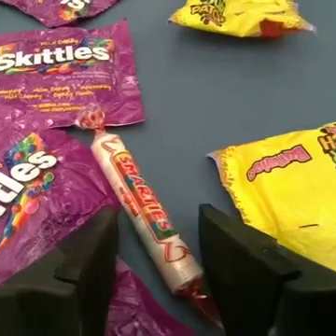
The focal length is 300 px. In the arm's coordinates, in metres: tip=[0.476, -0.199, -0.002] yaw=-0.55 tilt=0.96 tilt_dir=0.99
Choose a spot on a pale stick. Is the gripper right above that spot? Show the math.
Pale stick: at (142, 210)
Where the gripper would land: (153, 223)
Offset right in the image ≈ -0.005 m
Offset up in the image ≈ 0.000 m
Image right, in the arm's axes = (cos(yaw), sin(yaw)) = (cos(-0.55), sin(-0.55)) = (0.853, -0.523)
Image up, in the arm's axes = (-sin(yaw), cos(yaw)) = (0.523, 0.853)
Move = offset right × image right + offset up × image up = -0.005 × (0.853, -0.523) + 0.000 × (0.523, 0.853) = (-0.004, 0.003) m
New position = tip + move = (0.476, -0.199) + (-0.004, 0.003) = (0.472, -0.196) m
Length of the move = √((-0.004)² + 0.003²) = 0.005 m
Lined up (within 0.02 m)? 0.005 < 0.02, so yes
